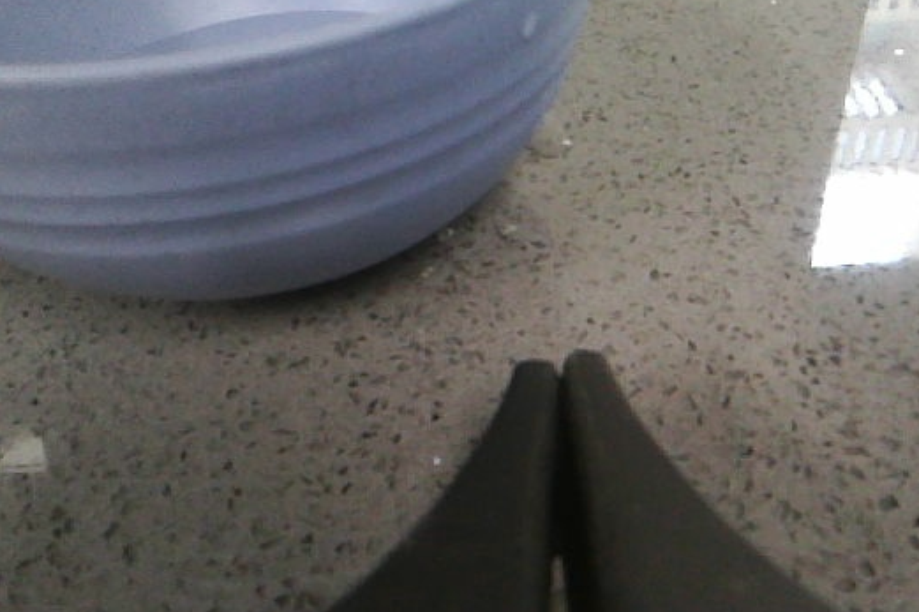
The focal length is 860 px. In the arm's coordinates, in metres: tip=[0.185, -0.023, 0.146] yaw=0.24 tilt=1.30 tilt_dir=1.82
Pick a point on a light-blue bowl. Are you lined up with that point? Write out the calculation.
Light-blue bowl: at (260, 46)
Going straight down, the gripper lands at: (579, 545)
Error right in the image: about -0.037 m
Error up in the image: about 0.022 m
Image right, in the arm's axes = (cos(yaw), sin(yaw)) = (cos(0.24), sin(0.24)) = (0.971, 0.238)
Image up, in the arm's axes = (-sin(yaw), cos(yaw)) = (-0.238, 0.971)
Move = error right * image right + error up * image up = -0.037 * (0.971, 0.238) + 0.022 * (-0.238, 0.971) = (-0.041, 0.013) m
Target = tip + move = (0.185, -0.023) + (-0.041, 0.013) = (0.144, -0.010) m
Distance to move = sqrt((-0.041)^2 + 0.013^2) = 0.043 m
Lined up (within 0.02 m)? 0.043 >= 0.02, so no
